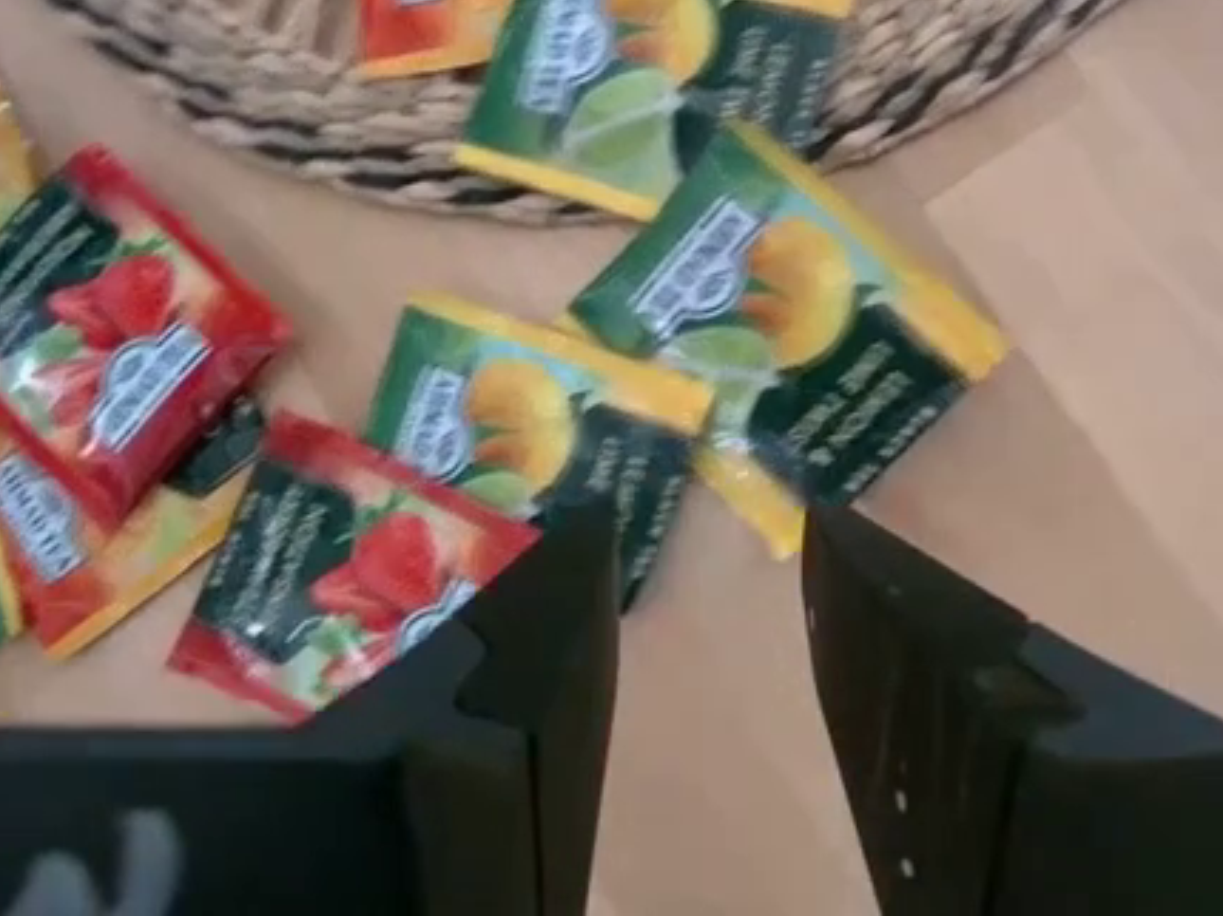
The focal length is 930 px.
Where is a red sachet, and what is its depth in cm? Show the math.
Location: (95, 331)
Opposite edges: (6, 431), (195, 230)
Span in pixels = sqrt((195 - 6)**2 + (431 - 230)**2) = 276 px
Actual span ~ 6.6 cm
Depth = focal length * actual span / span in pixels = 930 * 6.6 / 276 = 22.2 cm
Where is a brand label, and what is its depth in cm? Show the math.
Location: (567, 49)
Opposite edges: (532, 32), (606, 54)
Span in pixels = sqrt((606 - 532)**2 + (54 - 32)**2) = 77 px
Actual span ~ 1.8 cm
Depth = focal length * actual span / span in pixels = 930 * 1.8 / 77 = 21.7 cm
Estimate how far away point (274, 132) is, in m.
0.23
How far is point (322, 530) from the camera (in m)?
0.21
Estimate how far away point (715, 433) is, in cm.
20.4
